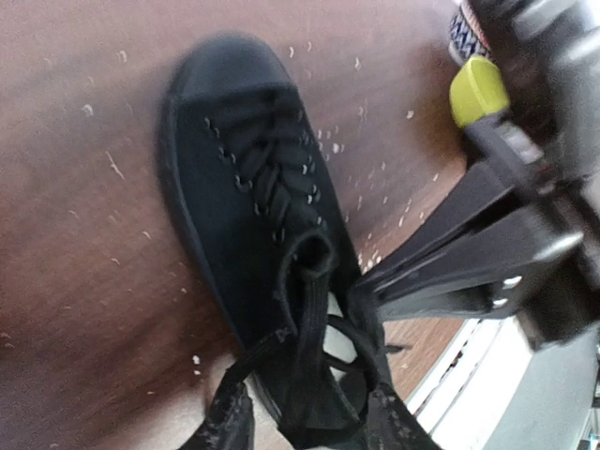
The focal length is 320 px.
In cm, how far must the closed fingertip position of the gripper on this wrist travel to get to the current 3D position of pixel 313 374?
1.0

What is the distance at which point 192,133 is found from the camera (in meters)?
0.145

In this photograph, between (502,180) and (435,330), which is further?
(435,330)

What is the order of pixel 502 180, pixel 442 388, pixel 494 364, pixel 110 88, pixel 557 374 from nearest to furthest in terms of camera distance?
pixel 502 180, pixel 110 88, pixel 442 388, pixel 494 364, pixel 557 374

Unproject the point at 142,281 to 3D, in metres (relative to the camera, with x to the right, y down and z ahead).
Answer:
(-0.088, 0.025, 0.151)

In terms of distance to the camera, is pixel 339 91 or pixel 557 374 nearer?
pixel 339 91

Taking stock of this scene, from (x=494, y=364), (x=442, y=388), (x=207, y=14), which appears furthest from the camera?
(x=494, y=364)

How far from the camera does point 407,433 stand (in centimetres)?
6.2

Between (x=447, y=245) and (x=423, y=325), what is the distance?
0.479ft

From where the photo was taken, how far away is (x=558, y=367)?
33.5 centimetres

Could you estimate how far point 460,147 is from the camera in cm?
30.5

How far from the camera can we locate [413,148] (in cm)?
26.7

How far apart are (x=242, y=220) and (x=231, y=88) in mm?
71

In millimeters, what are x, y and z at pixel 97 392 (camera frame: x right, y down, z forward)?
(-110, 83, 126)

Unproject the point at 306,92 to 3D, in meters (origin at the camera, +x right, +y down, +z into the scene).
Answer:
(-0.001, -0.109, 0.225)

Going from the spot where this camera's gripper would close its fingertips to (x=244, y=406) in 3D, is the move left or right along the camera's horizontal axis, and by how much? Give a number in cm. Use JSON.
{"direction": "left", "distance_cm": 2.0}

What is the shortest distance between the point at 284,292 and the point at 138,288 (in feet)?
0.285

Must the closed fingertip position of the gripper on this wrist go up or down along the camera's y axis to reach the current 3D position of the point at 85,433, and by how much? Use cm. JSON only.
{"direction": "down", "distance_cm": 5.3}

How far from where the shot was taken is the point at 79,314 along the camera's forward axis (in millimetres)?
131

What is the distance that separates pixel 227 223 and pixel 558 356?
0.485 metres

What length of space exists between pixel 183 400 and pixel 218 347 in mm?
37

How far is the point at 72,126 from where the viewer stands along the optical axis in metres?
0.145

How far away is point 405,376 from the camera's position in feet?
0.702

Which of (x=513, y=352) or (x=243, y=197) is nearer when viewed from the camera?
(x=243, y=197)

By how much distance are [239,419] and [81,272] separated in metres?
0.120

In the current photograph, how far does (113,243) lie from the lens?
147 millimetres

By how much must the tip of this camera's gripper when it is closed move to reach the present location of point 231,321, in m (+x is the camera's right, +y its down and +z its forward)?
(-0.037, -0.013, 0.047)
